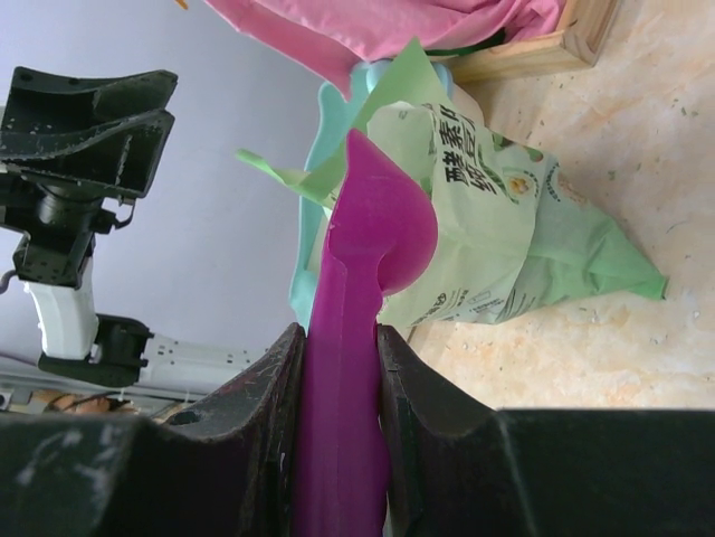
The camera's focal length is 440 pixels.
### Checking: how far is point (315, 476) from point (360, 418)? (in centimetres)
1.7

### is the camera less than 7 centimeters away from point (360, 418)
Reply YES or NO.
NO.

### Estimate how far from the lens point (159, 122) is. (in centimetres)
31.5

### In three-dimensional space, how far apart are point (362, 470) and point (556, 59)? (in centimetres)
50.7

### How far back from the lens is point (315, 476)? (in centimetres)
9.8

